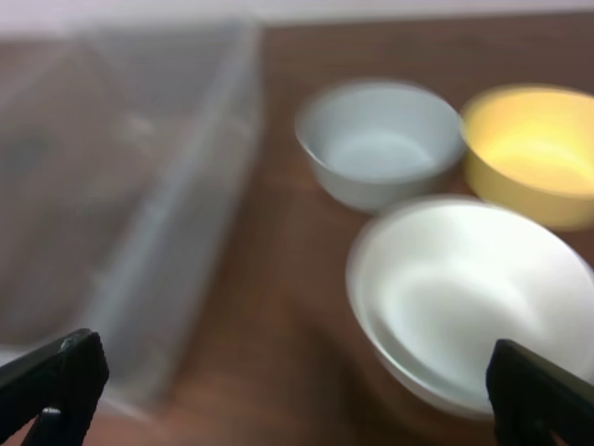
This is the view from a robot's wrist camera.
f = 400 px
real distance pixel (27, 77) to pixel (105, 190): 10.4 cm.
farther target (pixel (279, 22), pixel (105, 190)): Pixel (279, 22).
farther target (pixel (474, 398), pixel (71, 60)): Pixel (71, 60).
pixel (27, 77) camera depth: 30.5 cm.
